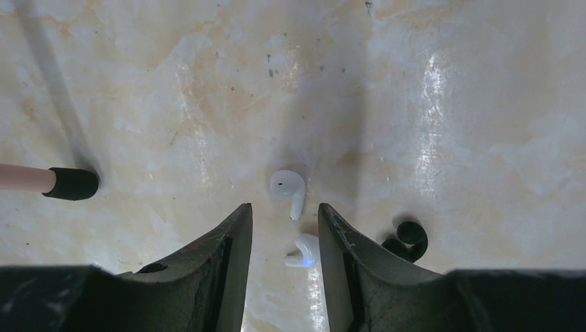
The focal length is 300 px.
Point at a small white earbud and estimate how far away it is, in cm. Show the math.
Position in the image: (287, 183)
Endpoints: (277, 171), (303, 206)
Apparent span = √((303 − 277)² + (206 − 171)²) = 44 px
Physical span ≈ 2.5 cm
Distance from the camera = focal length × physical span / apparent span = 300 × 2.5 / 44 = 17.0 cm
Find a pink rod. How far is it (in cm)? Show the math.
Position in the image: (21, 178)
Endpoints: (26, 190), (28, 167)
Apparent span = √((28 − 26)² + (190 − 167)²) = 23 px
Physical span ≈ 1.2 cm
Distance from the camera = focal length × physical span / apparent span = 300 × 1.2 / 23 = 15.7 cm
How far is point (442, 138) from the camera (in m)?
0.142
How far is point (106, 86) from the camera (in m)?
0.167
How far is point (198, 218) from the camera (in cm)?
19.1
